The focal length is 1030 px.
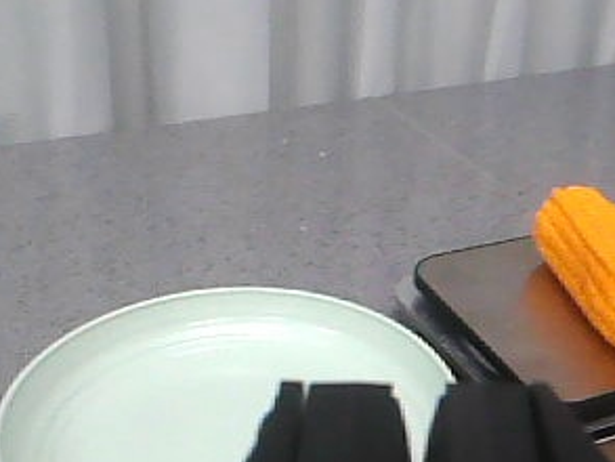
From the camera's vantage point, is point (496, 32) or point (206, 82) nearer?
point (206, 82)

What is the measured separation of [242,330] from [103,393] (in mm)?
76

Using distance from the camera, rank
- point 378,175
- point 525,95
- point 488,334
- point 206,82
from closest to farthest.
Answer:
point 488,334 < point 378,175 < point 206,82 < point 525,95

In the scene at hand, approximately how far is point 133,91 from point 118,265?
0.232 meters

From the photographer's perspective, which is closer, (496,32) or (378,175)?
(378,175)

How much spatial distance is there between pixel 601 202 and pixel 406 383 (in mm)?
138

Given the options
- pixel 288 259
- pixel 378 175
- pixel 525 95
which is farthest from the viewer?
pixel 525 95

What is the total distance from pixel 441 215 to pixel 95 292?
0.760 feet

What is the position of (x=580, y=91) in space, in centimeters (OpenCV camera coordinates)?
(24.6, -12.6, 90.9)

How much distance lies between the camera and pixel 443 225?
2.195 feet

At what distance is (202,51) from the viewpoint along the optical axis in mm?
805

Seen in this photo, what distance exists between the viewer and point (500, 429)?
10.5cm

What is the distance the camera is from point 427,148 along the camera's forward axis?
30.99 inches

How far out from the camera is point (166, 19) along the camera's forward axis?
78.9 centimetres

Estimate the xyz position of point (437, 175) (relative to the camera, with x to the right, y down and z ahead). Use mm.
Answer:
(94, -40, 740)

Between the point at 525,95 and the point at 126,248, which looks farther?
the point at 525,95

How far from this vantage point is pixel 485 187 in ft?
2.370

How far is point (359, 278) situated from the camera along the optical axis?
1.992ft

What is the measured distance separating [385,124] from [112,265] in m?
0.293

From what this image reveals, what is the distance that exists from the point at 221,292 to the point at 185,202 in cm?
17.2

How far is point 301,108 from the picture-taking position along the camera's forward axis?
0.861m

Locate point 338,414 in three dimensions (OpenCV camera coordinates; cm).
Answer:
(0.3, 1.9, 10.8)

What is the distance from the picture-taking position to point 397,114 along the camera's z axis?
2.784 feet
